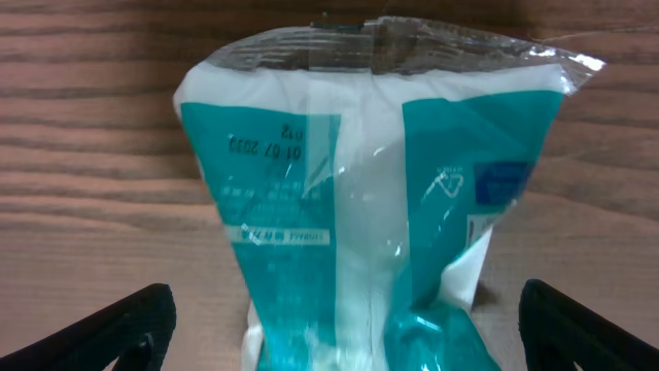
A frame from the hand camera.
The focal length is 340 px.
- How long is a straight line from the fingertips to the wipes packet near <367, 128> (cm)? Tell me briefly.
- roughly 5.1 cm
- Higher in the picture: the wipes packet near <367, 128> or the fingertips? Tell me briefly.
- In the picture, the wipes packet near <367, 128> appears higher than the fingertips.
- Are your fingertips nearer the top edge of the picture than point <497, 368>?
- yes
